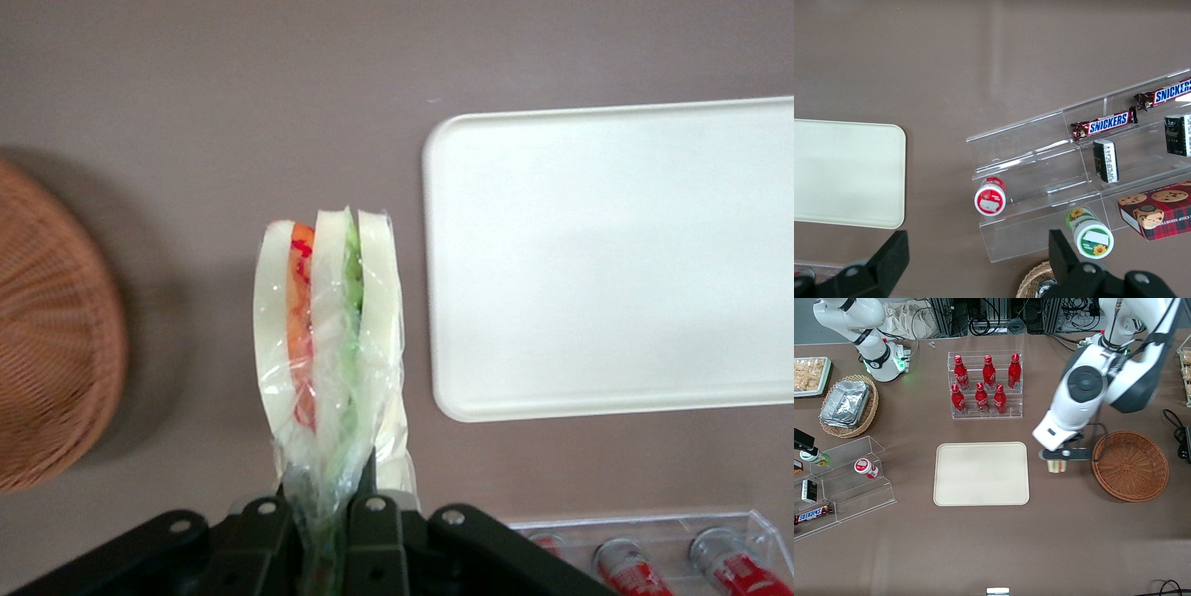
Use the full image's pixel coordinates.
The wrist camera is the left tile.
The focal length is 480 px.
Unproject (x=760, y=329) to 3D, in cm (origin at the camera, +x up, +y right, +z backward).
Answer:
(-2.3, 32.5, -43.1)

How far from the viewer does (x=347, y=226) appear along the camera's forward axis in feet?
0.614

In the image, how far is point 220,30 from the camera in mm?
376

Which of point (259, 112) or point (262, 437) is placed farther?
point (262, 437)

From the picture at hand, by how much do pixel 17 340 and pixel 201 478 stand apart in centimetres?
20.3

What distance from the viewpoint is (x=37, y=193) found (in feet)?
1.147

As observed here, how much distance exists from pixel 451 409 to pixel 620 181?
24.7cm

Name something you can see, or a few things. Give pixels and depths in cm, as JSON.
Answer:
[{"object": "triangular pale-bread sandwich", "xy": [329, 360], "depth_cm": 14.6}]

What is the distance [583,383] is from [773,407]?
18.4 centimetres

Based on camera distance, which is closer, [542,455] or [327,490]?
[327,490]

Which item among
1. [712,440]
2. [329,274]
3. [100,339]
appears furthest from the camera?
[712,440]

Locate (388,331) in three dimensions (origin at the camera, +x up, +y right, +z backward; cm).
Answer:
(-0.9, -0.4, -16.0)

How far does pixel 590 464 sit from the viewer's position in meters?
0.463

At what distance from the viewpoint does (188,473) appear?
46.5cm

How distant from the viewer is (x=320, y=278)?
0.164m

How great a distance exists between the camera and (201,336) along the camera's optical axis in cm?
43.3

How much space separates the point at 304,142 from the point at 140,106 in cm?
13.6

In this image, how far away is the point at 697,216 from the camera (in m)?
0.408
